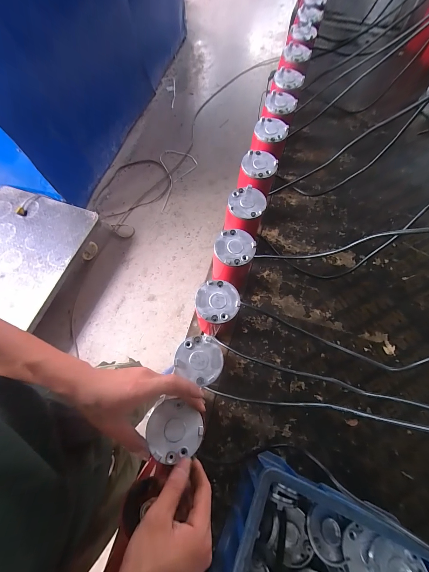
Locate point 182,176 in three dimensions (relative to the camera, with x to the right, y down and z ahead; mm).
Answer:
(-239, -829, 1785)

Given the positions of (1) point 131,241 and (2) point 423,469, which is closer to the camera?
(2) point 423,469

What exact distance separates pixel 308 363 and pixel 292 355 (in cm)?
4.0

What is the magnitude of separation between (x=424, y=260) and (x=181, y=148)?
5.776ft

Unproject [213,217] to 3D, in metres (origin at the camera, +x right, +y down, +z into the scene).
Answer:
(-0.008, -0.470, 1.630)

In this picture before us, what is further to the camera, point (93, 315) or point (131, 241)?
point (131, 241)

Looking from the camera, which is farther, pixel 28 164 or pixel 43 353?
pixel 28 164

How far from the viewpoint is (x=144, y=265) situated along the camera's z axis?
1532 millimetres

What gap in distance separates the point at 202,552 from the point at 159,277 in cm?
135.5

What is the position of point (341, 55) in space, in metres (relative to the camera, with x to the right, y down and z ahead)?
(0.467, -0.844, 0.868)

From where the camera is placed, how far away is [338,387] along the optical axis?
51.5 cm

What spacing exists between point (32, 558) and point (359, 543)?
438mm

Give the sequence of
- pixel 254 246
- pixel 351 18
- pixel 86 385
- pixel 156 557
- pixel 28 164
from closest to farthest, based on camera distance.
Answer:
pixel 156 557 < pixel 86 385 < pixel 254 246 < pixel 351 18 < pixel 28 164

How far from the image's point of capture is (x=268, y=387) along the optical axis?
20.36 inches

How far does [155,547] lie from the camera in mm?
224

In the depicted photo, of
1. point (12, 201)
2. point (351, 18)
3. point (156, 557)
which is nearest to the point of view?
point (156, 557)

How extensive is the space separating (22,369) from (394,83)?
4.170ft

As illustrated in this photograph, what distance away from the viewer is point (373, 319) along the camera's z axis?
568 mm

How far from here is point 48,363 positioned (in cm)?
30.5

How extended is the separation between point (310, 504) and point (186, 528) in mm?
276

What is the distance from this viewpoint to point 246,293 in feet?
1.93

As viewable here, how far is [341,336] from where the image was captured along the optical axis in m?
0.55

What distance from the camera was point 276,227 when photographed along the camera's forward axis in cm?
65.1
